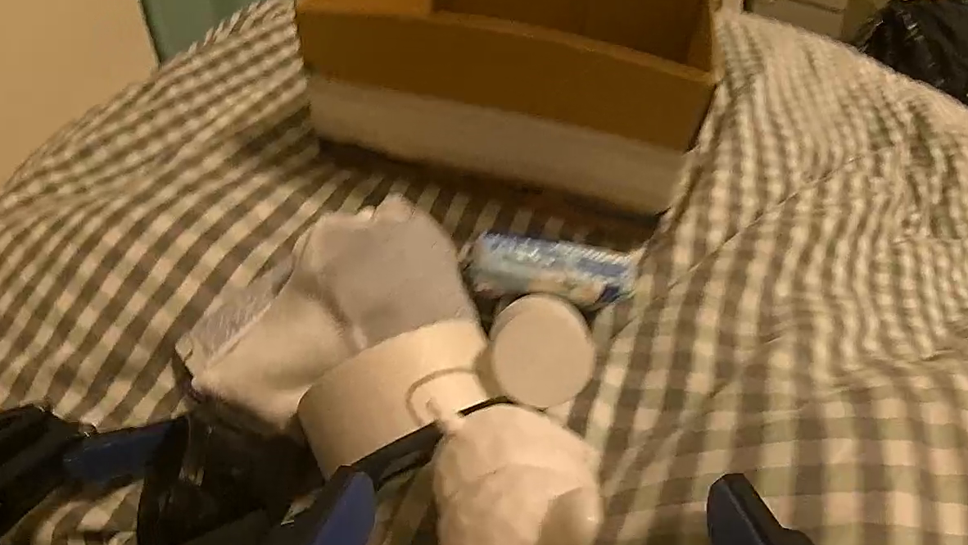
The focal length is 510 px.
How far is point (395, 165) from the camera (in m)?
0.27
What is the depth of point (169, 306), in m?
0.19
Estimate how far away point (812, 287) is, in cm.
24.8
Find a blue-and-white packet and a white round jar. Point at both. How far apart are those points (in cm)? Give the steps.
Blue-and-white packet: pixel (553, 267), depth ≈ 22.1 cm
White round jar: pixel (543, 346), depth ≈ 16.5 cm
Gap in the image plane ≈ 3.4 cm
Depth gap = 22.1 − 16.5 = 5.6 cm
Straight-line distance = √(gap in the image plane² + depth gap²) = √(3.4² + 5.6²) = 6.6 cm
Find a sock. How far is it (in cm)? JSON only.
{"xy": [372, 297], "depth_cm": 17.8}
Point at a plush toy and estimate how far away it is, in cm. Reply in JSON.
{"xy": [509, 510], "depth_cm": 12.2}
